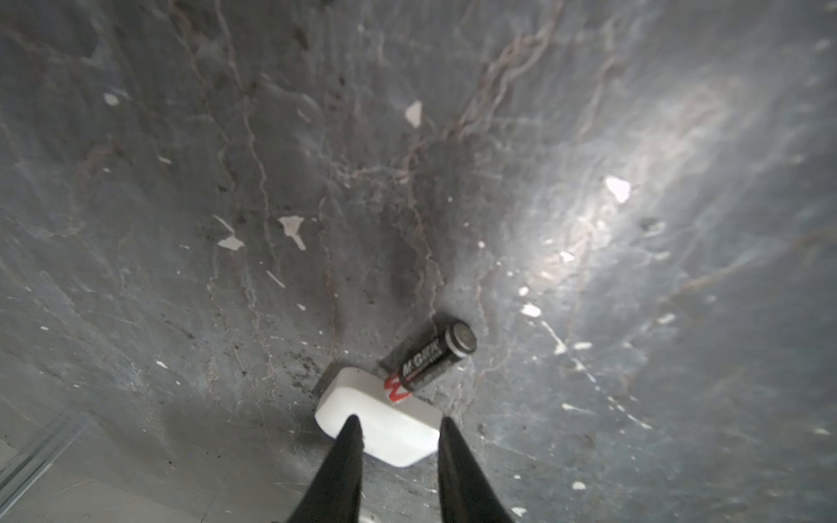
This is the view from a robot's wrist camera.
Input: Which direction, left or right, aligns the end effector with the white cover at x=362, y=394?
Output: left
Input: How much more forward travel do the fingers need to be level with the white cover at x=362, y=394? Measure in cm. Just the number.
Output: 1.9
